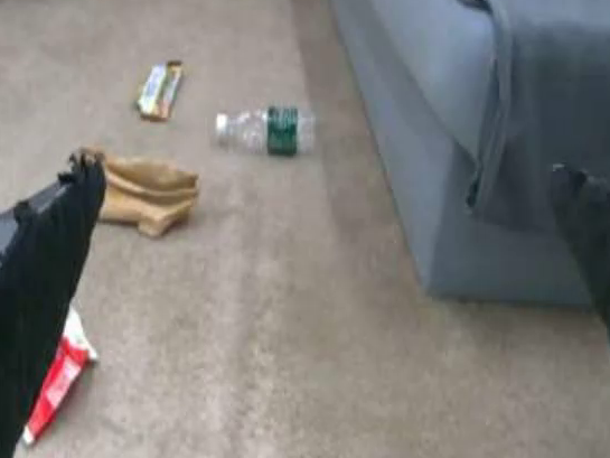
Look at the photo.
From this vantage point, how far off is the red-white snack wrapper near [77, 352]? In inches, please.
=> 22.7 inches
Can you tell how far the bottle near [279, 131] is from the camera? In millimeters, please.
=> 967 millimeters
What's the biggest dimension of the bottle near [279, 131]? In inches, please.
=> 7.0 inches
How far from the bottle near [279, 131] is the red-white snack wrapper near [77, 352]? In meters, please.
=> 0.487 meters
